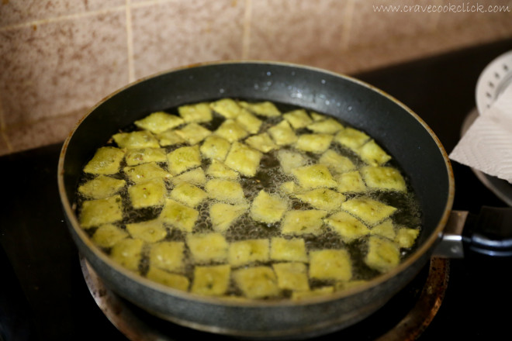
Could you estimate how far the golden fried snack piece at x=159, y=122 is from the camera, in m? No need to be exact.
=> About 0.57m.
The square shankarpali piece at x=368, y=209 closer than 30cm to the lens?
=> no
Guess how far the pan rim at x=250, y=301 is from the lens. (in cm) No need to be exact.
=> 40cm or so.
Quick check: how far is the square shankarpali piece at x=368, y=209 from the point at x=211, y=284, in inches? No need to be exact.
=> Roughly 5in.
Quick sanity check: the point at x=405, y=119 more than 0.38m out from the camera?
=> yes
